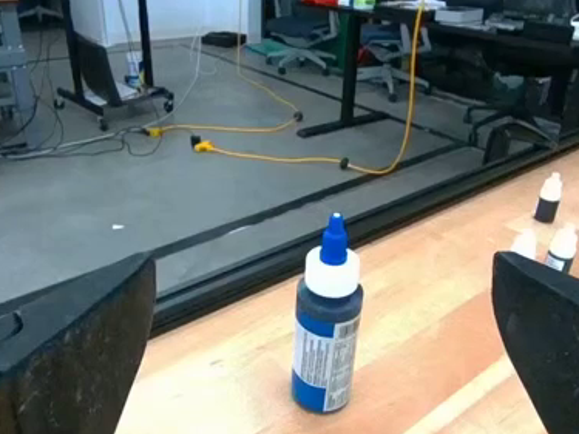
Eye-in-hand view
Prompt: Before I do anything, I need to know how wide the blue-capped bottle at pixel (329, 291) is. [millimeters] A rough figure will do.
Response: My estimate is 31 mm.

